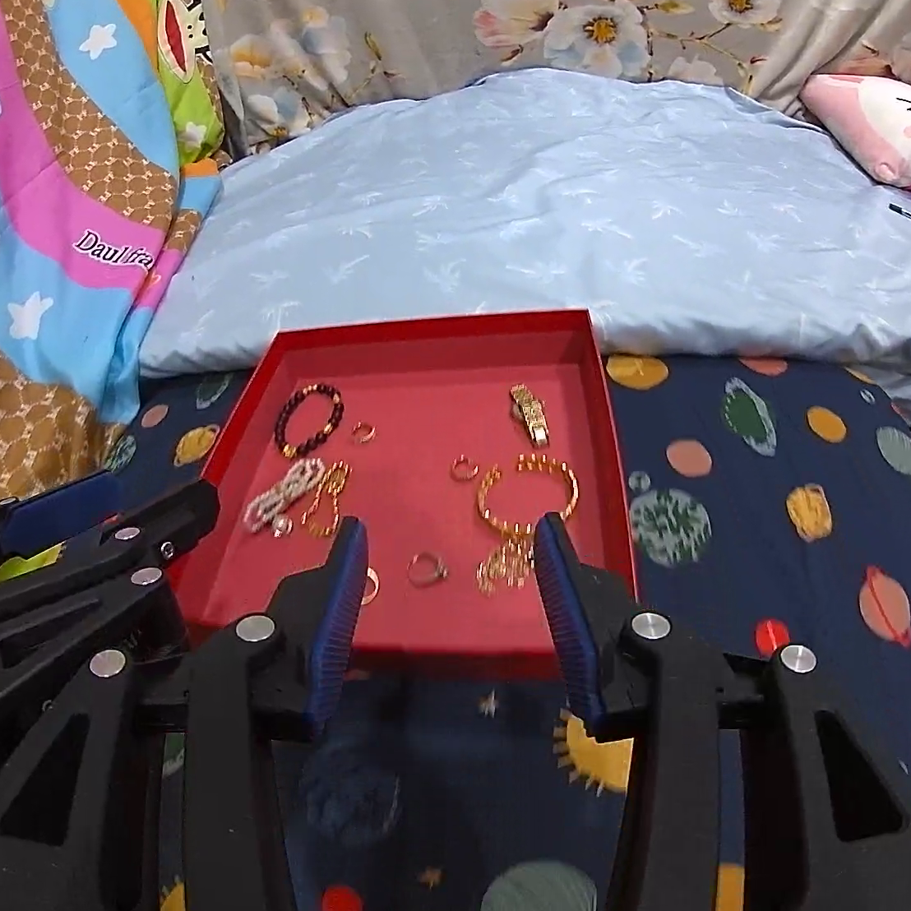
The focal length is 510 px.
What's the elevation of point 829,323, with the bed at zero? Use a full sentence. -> Measured up from the bed, point 829,323 is at 0.031 m.
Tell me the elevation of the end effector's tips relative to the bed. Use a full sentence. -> The fingertips are 0.132 m off the bed.
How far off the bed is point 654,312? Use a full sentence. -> Point 654,312 is 0.036 m above the bed.
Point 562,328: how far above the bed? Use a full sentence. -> Point 562,328 is 0.035 m above the bed.
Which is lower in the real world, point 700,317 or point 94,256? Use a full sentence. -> Of point 700,317 and point 94,256, point 700,317 is lower.
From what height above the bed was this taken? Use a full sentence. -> The camera is 0.246 m above the bed.
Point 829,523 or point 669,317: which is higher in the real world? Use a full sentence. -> Of point 829,523 and point 669,317, point 669,317 is higher.
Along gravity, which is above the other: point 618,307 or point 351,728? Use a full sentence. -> Of point 618,307 and point 351,728, point 618,307 is higher.
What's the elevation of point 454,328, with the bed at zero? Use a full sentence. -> Measured up from the bed, point 454,328 is at 0.040 m.
